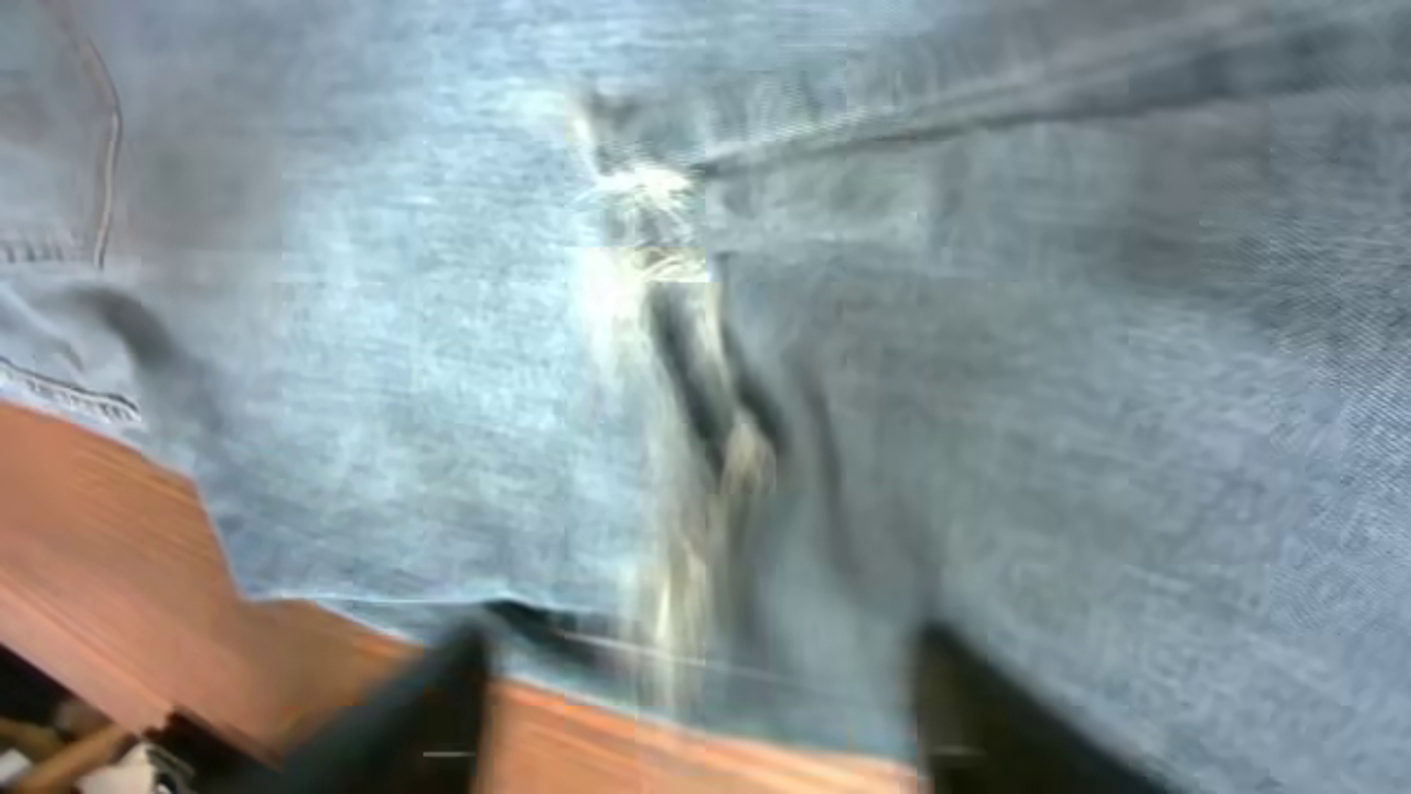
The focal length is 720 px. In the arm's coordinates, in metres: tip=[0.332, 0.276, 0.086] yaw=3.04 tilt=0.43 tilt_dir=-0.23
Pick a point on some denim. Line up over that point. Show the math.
Denim: pixel (1103, 331)
Going straight down, the gripper lands at: (859, 410)
Error right in the image ≈ 0.048 m
Error up in the image ≈ 0.027 m
Image right, in the arm's axes = (cos(yaw), sin(yaw)) = (cos(3.04), sin(3.04)) = (-0.995, 0.101)
Image up, in the arm's axes = (-sin(yaw), cos(yaw)) = (-0.101, -0.995)
Move = error right × image right + error up × image up = 0.048 × (-0.995, 0.101) + 0.027 × (-0.101, -0.995) = (-0.050, -0.022) m
New position = tip + move = (0.332, 0.276) + (-0.050, -0.022) = (0.282, 0.254) m
Distance to move = √((-0.050)² + (-0.022)²) = 0.055 m
Already lined up (within 0.02 m)? 0.055 ≥ 0.02, so no
